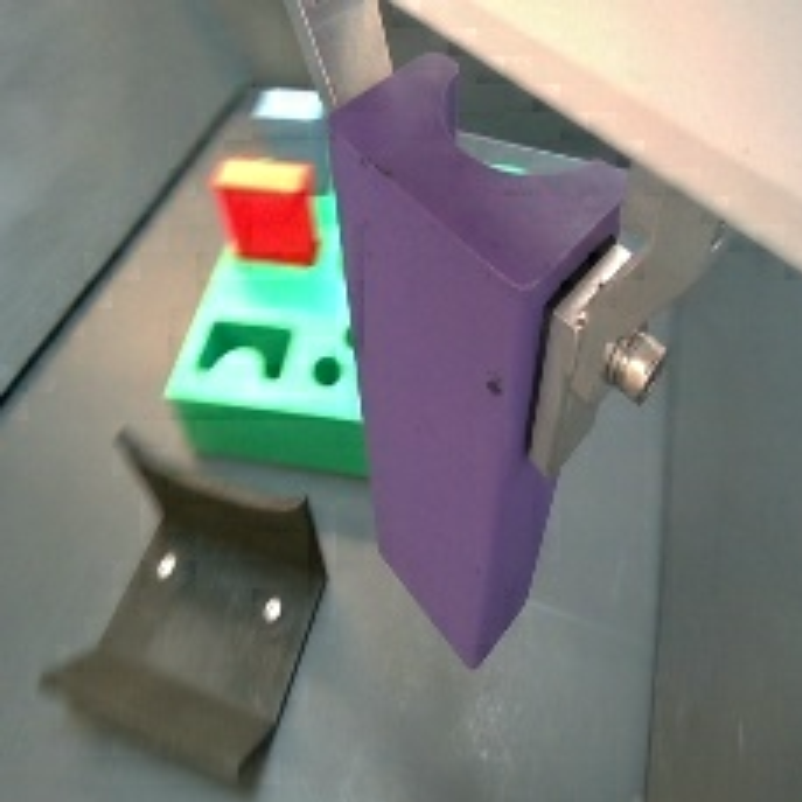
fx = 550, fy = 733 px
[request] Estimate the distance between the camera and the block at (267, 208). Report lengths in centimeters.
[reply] approx. 39.0 centimeters
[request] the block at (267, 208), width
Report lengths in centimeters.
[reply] approx. 6.6 centimeters
